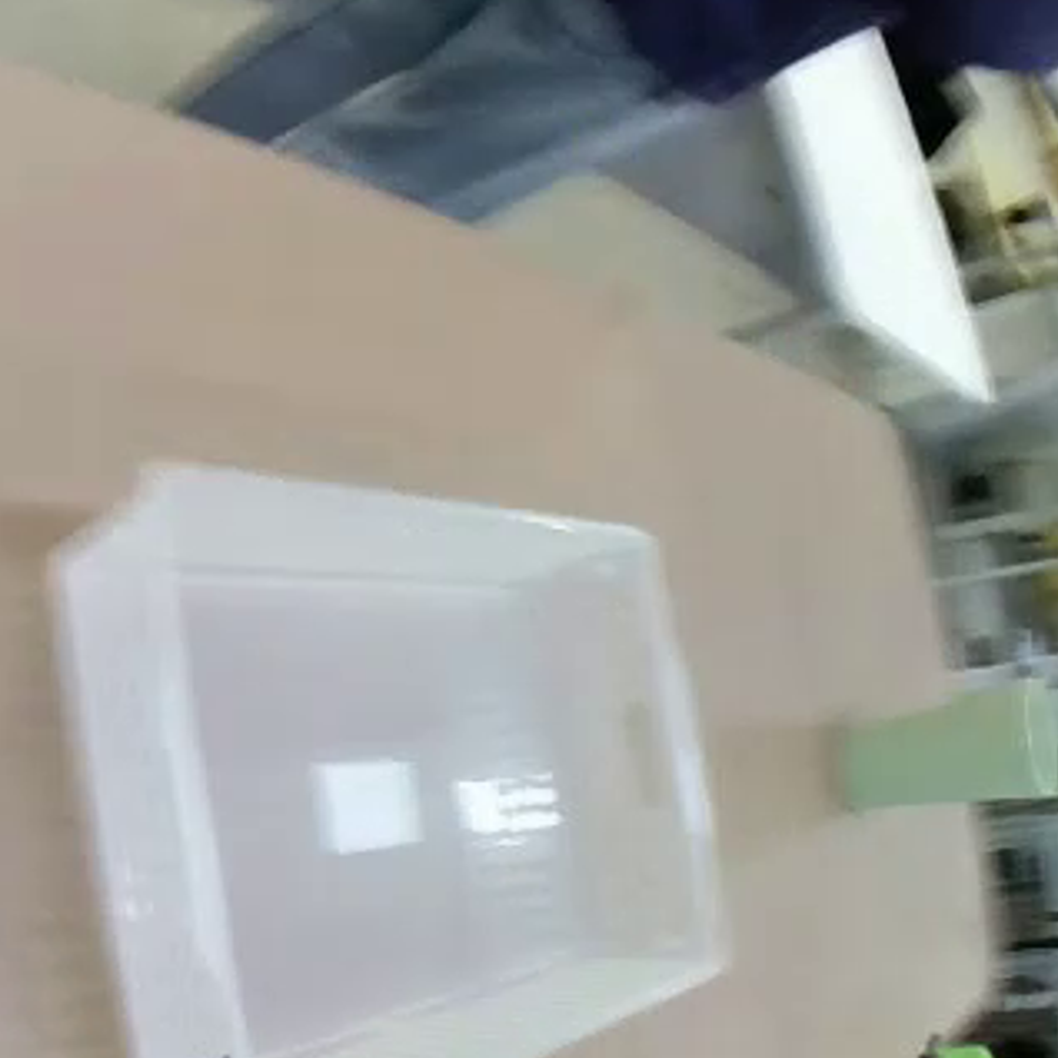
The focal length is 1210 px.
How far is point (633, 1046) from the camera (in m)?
0.602
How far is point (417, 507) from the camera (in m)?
0.440
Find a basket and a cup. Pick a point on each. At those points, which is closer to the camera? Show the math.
Basket: pixel (380, 806), depth ≈ 49.4 cm
Cup: pixel (953, 750), depth ≈ 82.6 cm
Compare the depths: 49.4 < 82.6
Closer to the camera: basket
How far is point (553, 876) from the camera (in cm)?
57.6
